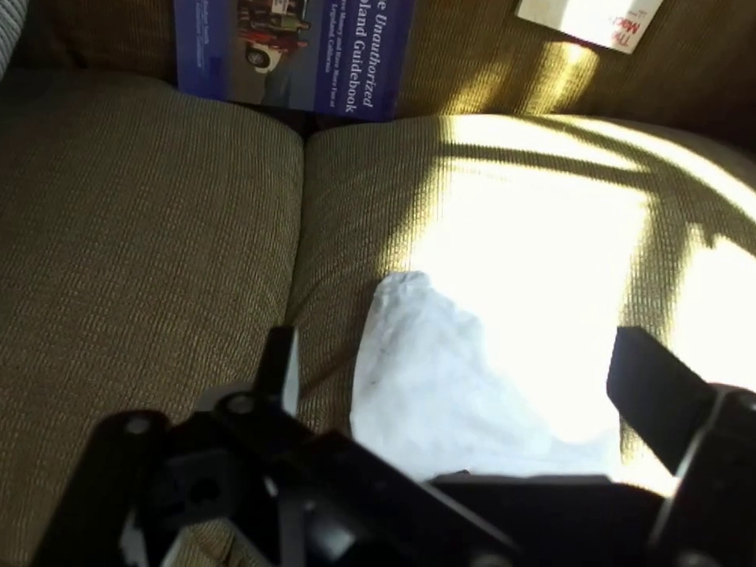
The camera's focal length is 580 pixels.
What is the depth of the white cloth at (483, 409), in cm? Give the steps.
True size ≈ 18.9 cm
Endpoints: (360, 346), (612, 475)
Apparent size = √((612 − 360)² + (475 − 346)²) = 283 px
Depth = focal length × true size ÷ apparent size = 580 × 18.9 ÷ 283 = 38.7 cm
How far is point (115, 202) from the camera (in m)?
0.466
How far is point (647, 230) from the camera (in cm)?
46.6
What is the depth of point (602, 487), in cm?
9.4
